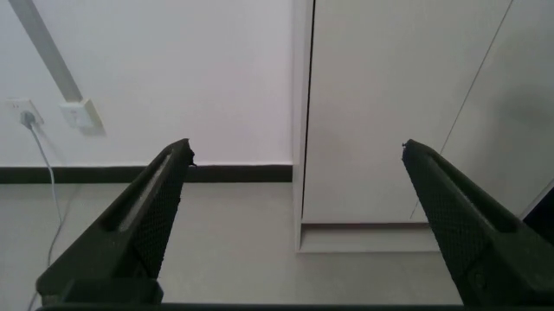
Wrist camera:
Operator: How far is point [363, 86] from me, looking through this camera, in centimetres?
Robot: 37.7 centimetres or so.
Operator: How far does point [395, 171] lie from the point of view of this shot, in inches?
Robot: It's 18.9 inches away.
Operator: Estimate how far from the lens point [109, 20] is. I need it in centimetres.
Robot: About 55.7 centimetres from the camera.
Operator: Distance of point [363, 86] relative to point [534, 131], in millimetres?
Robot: Roughly 291 millimetres.
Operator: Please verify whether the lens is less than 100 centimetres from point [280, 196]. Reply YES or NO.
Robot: YES
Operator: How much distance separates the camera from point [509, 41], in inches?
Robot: 13.4 inches or so.
